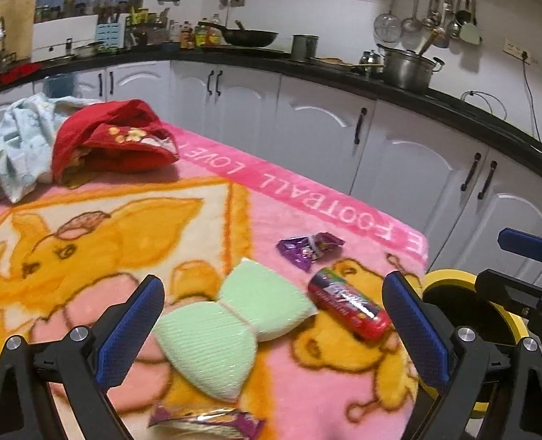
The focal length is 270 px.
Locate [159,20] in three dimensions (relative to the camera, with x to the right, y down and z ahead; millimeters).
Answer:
(-827, -1467, 1448)

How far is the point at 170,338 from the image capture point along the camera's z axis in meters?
0.177

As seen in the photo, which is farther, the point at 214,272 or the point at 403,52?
the point at 403,52

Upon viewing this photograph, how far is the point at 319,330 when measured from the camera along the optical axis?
9.22 inches

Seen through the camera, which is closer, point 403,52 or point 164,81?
point 403,52

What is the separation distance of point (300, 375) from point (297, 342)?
32mm

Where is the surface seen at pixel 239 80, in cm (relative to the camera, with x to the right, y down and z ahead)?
(-13.8, -61.3, 106.4)

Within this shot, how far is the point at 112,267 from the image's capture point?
250mm

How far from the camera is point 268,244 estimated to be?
0.324 m

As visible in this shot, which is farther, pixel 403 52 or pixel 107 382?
pixel 403 52

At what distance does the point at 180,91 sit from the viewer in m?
1.358

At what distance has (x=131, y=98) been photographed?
1.231 meters

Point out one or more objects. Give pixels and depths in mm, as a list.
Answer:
- green sponge [226, 333]: 184 mm

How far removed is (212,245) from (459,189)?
74.6 cm

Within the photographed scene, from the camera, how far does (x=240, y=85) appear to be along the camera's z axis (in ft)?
3.522

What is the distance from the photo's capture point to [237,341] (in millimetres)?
181

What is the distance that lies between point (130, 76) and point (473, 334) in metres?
1.605

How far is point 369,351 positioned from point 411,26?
137.8 centimetres
